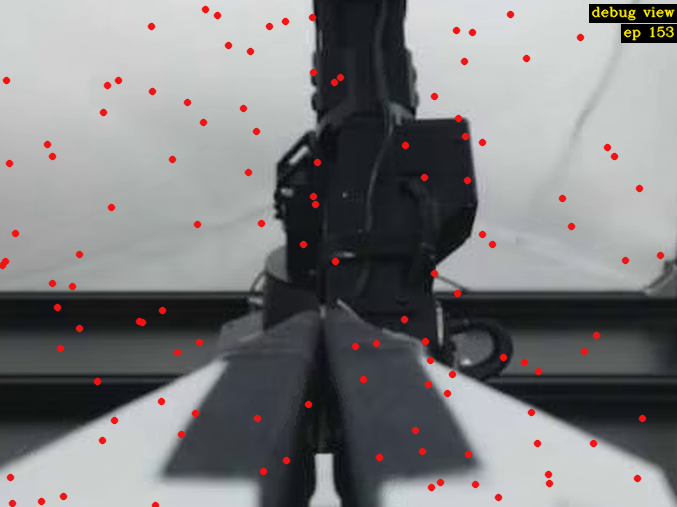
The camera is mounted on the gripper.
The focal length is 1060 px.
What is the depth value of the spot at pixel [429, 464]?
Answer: 2.8 inches
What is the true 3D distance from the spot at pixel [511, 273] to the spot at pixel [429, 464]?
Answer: 37.5 inches
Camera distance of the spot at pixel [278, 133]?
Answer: 37.7 inches
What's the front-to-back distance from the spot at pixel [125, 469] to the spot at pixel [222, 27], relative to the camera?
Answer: 33.6 inches
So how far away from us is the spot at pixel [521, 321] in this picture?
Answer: 37.1 inches
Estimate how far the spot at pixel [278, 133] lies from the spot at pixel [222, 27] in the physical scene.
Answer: 4.1 inches
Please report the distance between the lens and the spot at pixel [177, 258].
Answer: 39.2 inches
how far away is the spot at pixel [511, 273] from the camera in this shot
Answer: 39.8 inches
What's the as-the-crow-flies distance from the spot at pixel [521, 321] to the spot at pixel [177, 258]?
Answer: 12.7 inches
